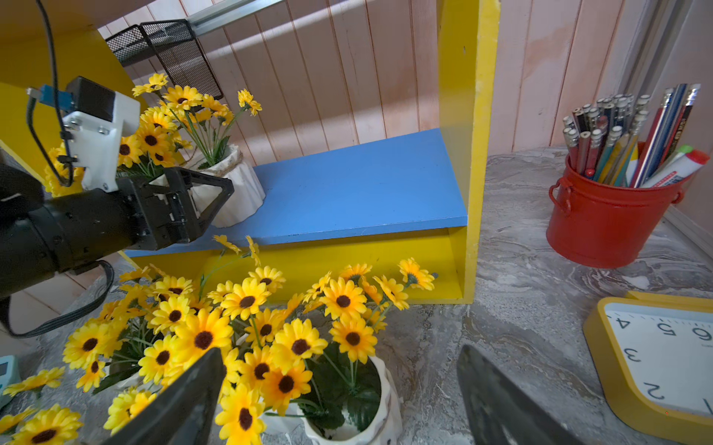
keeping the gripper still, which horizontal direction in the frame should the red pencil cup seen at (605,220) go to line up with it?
left
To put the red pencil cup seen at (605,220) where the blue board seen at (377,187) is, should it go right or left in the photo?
left
